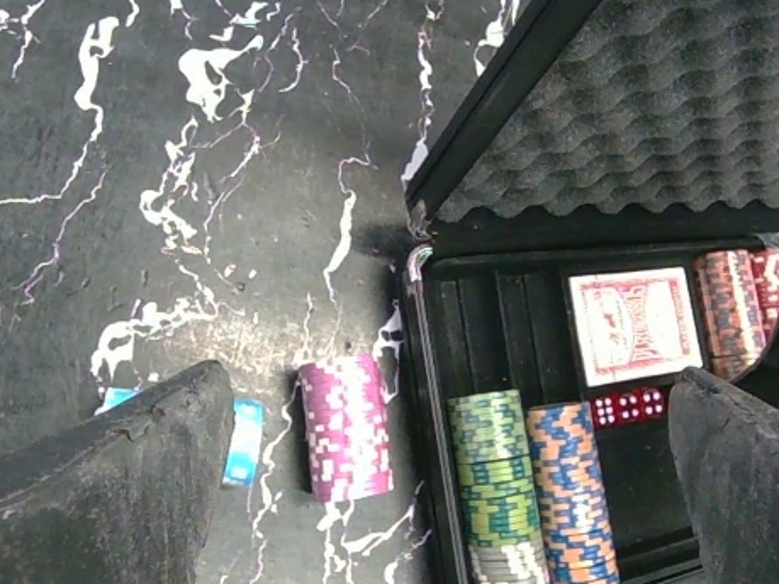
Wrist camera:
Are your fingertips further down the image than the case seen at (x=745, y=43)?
yes
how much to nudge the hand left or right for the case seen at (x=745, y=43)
right by 121 mm
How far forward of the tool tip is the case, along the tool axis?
191 mm
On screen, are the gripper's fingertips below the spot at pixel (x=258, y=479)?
no
